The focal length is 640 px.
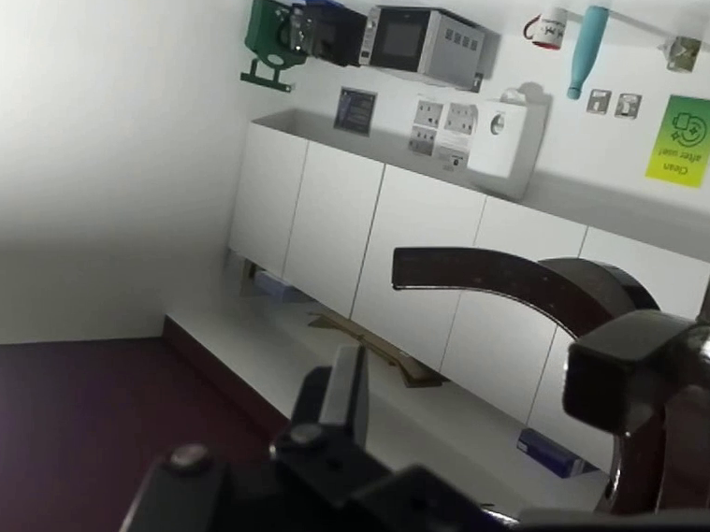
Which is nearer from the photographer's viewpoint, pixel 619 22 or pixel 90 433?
pixel 619 22

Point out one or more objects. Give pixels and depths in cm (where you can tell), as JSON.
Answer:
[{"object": "microwave", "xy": [426, 46], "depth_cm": 251.8}, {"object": "stand", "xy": [622, 370]}]

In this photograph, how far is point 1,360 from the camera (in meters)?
3.124

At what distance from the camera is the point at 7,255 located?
3.184 metres

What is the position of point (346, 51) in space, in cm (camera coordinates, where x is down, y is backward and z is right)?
(-101.0, -308.3, -3.1)

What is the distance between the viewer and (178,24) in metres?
3.287

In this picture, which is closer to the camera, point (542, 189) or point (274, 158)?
point (542, 189)

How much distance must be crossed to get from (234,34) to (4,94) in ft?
3.666

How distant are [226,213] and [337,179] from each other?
92.7cm

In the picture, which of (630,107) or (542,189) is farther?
(542,189)

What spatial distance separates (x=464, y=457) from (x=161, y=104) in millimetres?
2292

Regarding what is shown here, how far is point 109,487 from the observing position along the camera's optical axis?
232.3 centimetres

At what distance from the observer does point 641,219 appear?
2.204 meters

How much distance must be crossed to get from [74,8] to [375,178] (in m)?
1.538

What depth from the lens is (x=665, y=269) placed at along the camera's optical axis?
1.869 m

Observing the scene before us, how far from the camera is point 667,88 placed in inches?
84.70

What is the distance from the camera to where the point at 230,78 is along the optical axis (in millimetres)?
3516

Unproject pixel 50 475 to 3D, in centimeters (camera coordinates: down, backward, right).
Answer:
(74.2, -234.6, -106.6)
